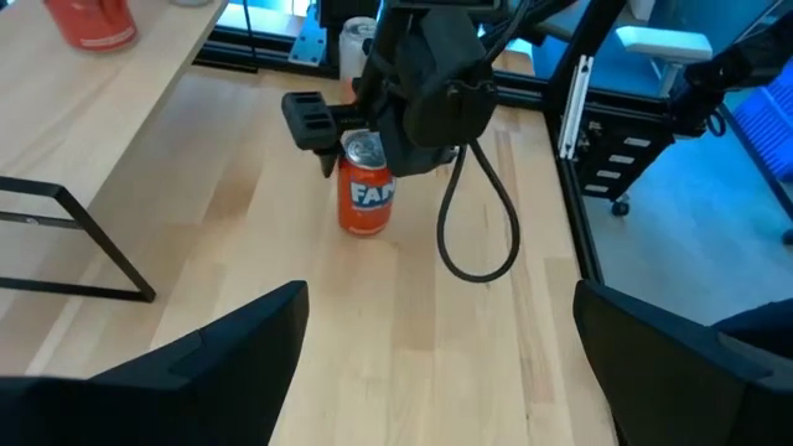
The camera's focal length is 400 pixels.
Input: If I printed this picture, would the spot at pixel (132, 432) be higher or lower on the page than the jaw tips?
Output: Lower.
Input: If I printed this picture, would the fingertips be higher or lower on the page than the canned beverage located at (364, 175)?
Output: Lower.
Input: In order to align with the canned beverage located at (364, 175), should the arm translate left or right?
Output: Left.
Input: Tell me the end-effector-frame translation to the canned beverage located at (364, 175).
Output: Left: 4.6 centimetres, then down: 3.3 centimetres, then forward: 29.7 centimetres.
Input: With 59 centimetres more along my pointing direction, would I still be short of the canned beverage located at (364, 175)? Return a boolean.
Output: False
